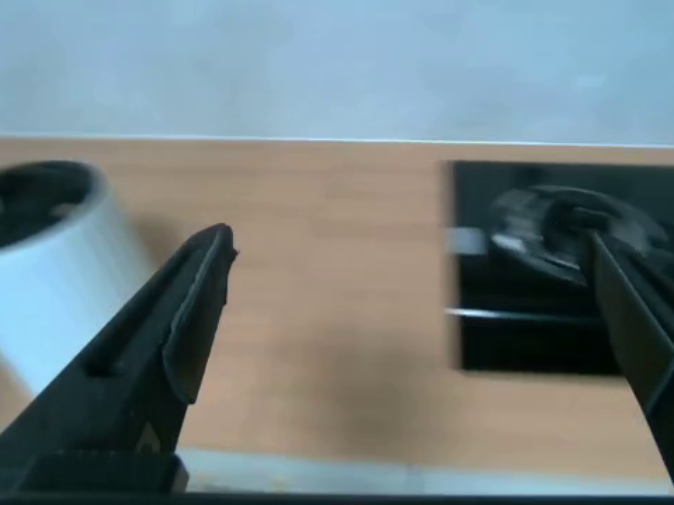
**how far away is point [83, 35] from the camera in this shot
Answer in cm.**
81 cm.

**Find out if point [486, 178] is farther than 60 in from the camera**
No.

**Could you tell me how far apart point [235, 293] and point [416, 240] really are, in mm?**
248 mm.

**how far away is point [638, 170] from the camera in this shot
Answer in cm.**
70 cm.

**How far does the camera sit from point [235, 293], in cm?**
58 cm.

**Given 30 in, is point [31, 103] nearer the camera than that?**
No.

